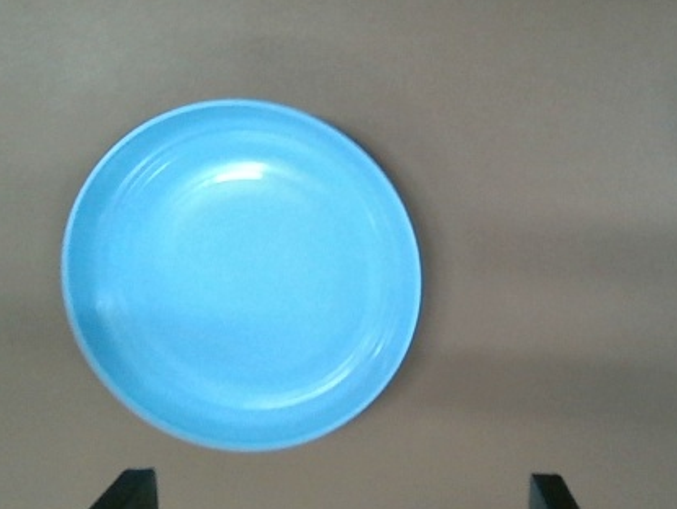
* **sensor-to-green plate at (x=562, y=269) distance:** Not in this picture.
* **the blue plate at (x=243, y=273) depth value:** 14.6 inches.
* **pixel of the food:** Not found.
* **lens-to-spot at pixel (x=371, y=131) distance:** 14.1 inches.
